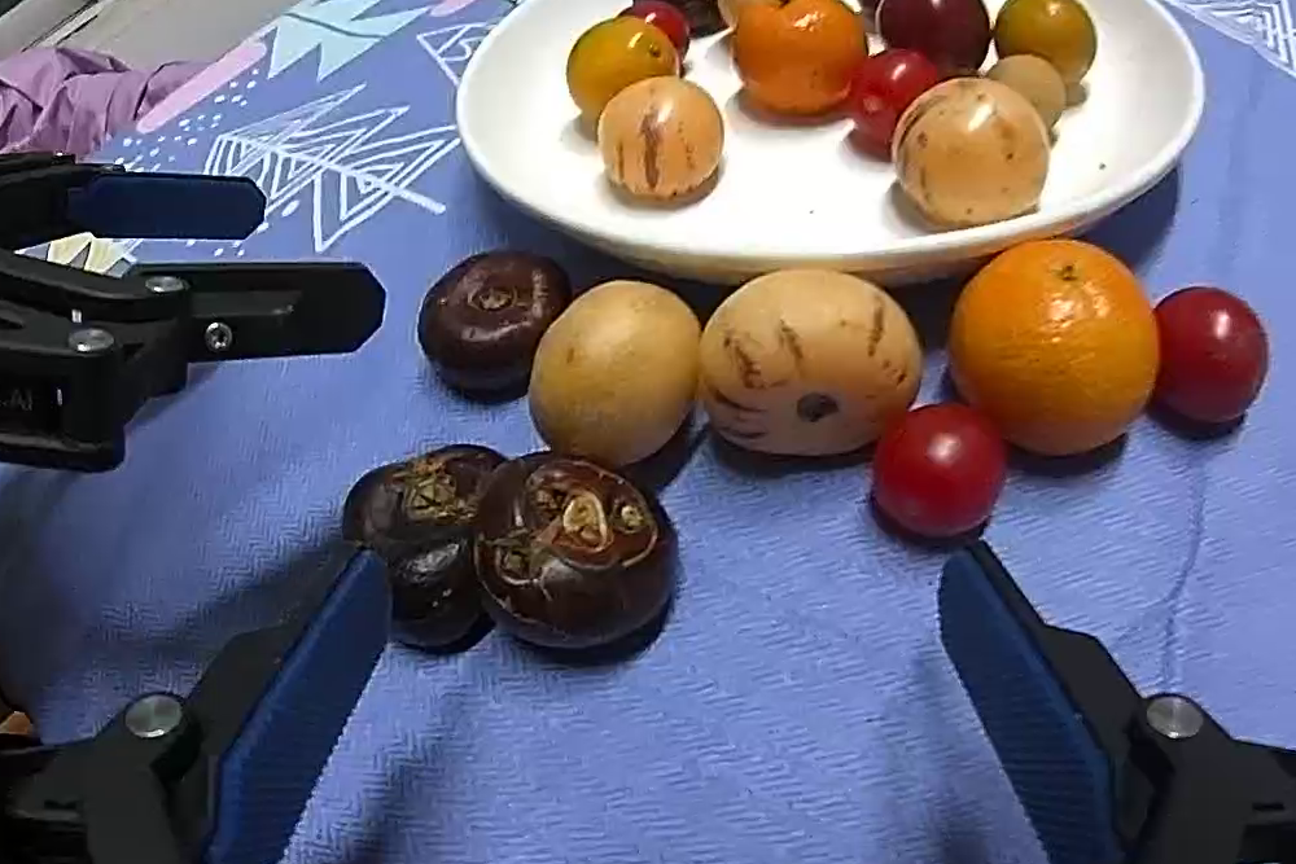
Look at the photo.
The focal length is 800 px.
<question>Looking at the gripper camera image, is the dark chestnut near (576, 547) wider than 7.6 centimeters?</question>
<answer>No</answer>
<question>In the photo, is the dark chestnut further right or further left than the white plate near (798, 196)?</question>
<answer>Left</answer>
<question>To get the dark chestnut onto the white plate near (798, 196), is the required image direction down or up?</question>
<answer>Up</answer>
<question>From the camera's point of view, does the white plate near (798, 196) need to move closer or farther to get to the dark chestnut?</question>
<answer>Closer</answer>
